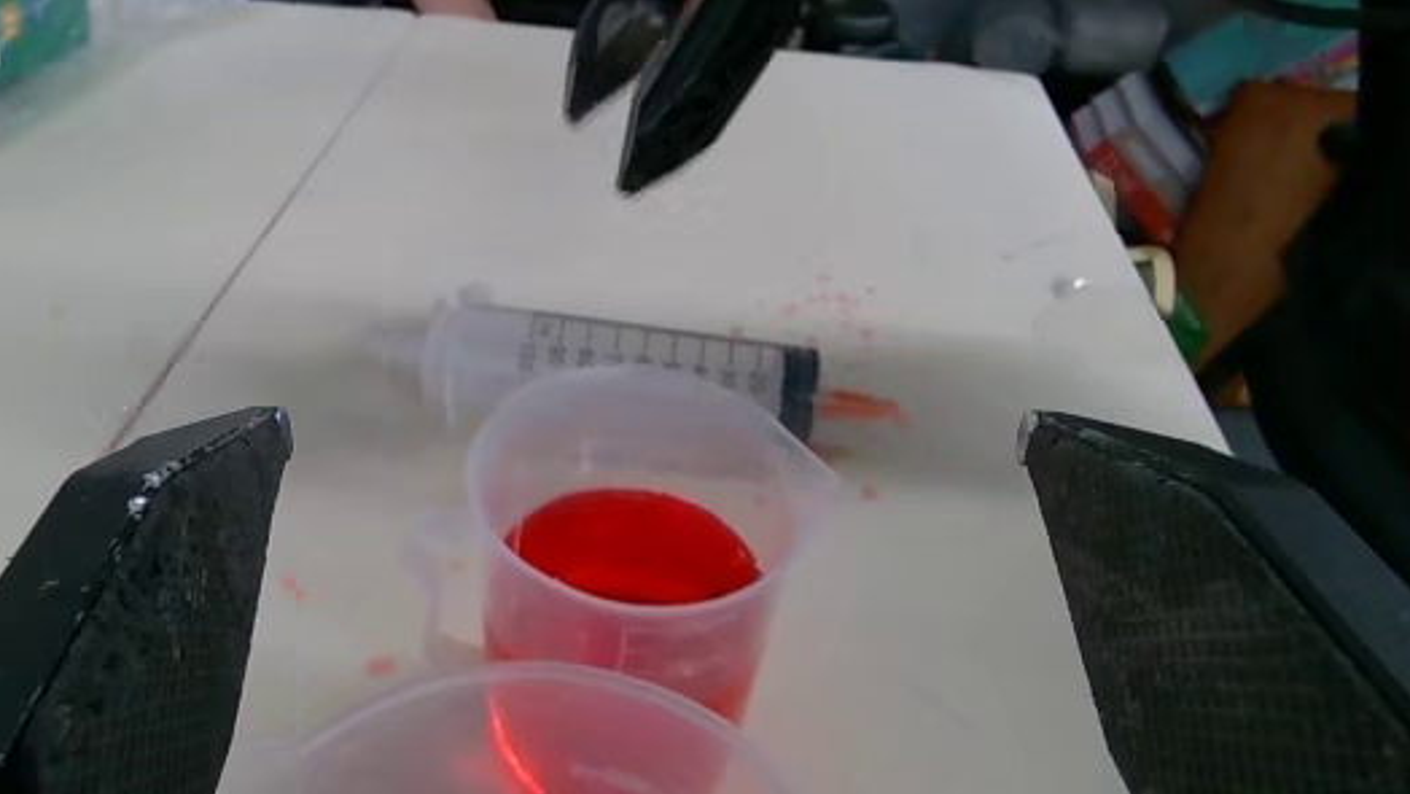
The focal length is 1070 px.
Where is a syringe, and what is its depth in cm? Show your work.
Position in the image: (474, 351)
Opposite edges: (377, 353), (817, 376)
Size in the image = sqrt((817 - 377)**2 + (376 - 353)**2) = 441 px
True size ~ 16.0 cm
Depth = focal length * true size / size in the image = 1070 * 16.0 / 441 = 38.8 cm
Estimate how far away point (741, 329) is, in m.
0.423
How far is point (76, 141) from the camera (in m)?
0.516
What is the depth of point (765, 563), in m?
0.251
